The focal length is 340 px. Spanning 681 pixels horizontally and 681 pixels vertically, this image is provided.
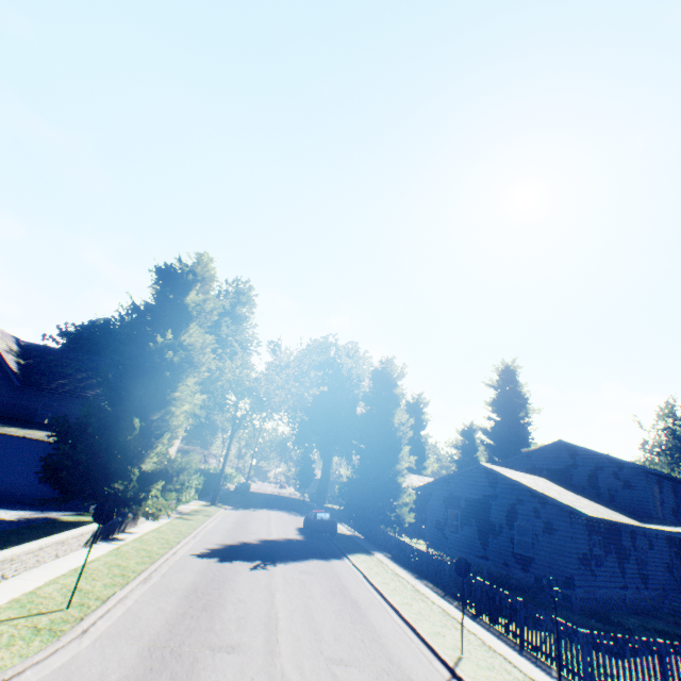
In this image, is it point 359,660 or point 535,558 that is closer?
point 359,660

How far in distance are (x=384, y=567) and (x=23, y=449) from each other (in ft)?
73.5

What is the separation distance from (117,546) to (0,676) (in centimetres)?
953

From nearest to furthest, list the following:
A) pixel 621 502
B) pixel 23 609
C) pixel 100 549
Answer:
pixel 23 609, pixel 100 549, pixel 621 502

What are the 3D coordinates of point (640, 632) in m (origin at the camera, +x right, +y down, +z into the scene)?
(13.20, 12.87, 15.00)

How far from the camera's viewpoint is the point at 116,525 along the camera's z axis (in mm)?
15547

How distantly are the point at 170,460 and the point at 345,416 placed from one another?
4354 cm

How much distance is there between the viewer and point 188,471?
1789cm

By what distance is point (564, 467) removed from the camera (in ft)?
91.5

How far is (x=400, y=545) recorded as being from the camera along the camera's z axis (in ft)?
70.8

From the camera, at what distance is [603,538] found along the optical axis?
19047 mm

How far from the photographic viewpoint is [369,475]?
29.1 meters

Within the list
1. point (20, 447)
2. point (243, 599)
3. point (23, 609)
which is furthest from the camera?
point (20, 447)

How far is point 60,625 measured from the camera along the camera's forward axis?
24.3 feet

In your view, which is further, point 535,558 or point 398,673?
point 535,558

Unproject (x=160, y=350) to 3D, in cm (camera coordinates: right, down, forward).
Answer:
(-954, 53, 1802)

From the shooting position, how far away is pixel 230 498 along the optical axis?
137 feet

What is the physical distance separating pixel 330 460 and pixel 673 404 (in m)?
79.1

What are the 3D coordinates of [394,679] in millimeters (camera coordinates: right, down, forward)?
(1229, 7749, 7785)

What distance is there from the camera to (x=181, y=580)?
38.3 feet

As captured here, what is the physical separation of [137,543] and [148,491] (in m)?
2.11

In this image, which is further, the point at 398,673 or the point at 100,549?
the point at 100,549

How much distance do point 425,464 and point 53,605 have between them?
54.7 m
